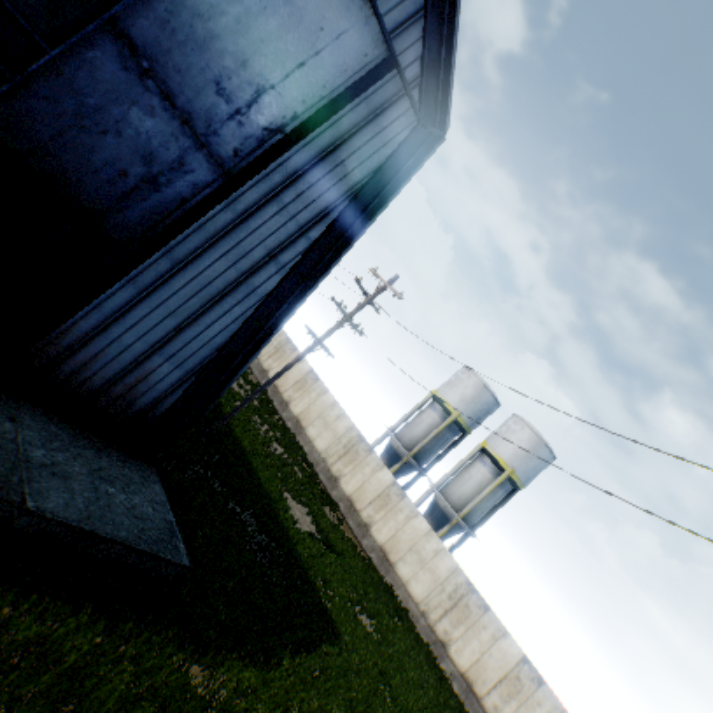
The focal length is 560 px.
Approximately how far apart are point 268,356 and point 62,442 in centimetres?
3107

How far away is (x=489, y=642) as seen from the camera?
1080 inches

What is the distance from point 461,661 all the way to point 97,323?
23882 mm

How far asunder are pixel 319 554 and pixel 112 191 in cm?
1731

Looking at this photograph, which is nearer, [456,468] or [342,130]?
[342,130]

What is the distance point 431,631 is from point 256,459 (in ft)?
41.1

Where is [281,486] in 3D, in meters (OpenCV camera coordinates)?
(-3.44, 5.94, 27.18)

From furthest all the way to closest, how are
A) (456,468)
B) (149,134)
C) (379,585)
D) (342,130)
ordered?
(456,468), (379,585), (342,130), (149,134)

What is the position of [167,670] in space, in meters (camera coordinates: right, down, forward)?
(-3.31, 5.48, 10.72)

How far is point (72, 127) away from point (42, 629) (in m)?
7.95

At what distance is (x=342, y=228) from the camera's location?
13.9 metres

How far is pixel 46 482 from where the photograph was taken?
10.8 metres

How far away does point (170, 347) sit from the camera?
13.5 metres

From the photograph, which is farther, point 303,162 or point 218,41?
point 303,162

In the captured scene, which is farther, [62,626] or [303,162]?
[303,162]

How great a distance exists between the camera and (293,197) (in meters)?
12.7

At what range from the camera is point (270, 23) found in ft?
33.3

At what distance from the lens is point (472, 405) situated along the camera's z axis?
4102 centimetres

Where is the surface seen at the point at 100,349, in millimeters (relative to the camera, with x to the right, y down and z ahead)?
(-5536, -213, 12645)

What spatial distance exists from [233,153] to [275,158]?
874 mm

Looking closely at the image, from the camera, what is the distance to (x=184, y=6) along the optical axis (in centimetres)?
935

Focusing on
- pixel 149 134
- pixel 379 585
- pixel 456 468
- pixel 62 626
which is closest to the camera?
pixel 62 626

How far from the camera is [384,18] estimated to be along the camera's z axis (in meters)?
11.1
